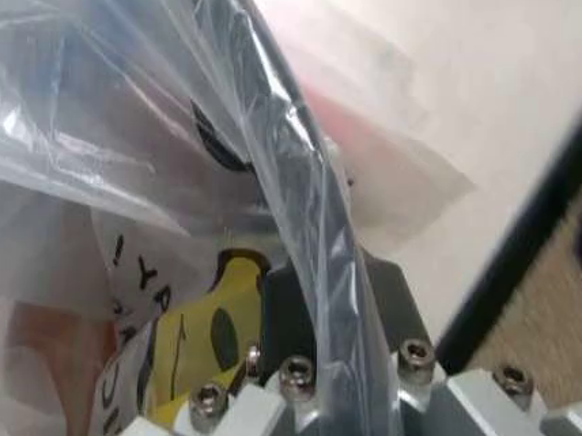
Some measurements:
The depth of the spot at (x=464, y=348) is 49.2 centimetres.
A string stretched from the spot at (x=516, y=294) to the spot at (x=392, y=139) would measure 26.4 centimetres.
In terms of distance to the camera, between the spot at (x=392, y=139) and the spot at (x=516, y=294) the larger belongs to the spot at (x=516, y=294).
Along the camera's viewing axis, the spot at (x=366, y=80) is 31.3 centimetres out.
